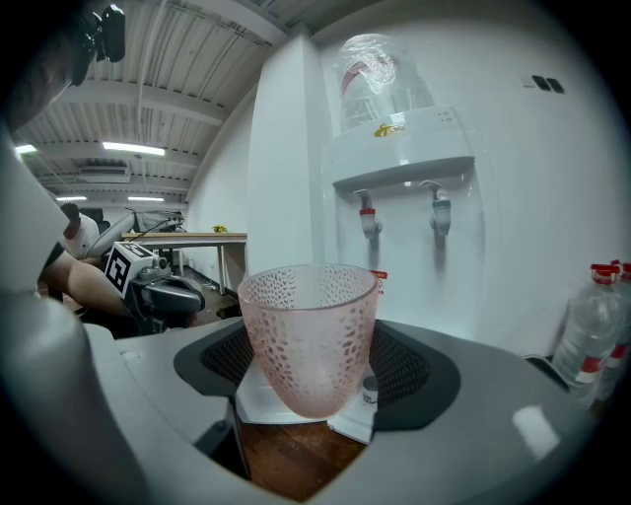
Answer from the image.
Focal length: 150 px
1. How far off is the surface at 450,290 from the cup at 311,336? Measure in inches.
They're about 10.5 inches apart.
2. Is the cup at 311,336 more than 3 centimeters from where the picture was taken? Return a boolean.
true
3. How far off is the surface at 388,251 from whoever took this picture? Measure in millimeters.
The depth is 260 millimeters.
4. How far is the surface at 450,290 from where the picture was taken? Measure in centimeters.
The camera is 19.2 centimeters from the surface at 450,290.
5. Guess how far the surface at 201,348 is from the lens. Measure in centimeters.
Roughly 4.6 centimeters from the viewpoint.
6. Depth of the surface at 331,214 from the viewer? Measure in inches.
Its depth is about 11.5 inches.
